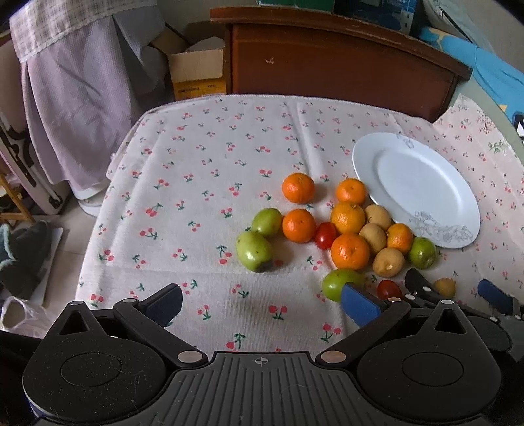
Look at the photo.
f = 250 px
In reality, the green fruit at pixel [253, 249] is 28 millimeters wide.
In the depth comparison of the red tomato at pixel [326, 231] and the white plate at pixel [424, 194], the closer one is the red tomato.
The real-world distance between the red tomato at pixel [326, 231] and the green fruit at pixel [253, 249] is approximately 67 millimeters.
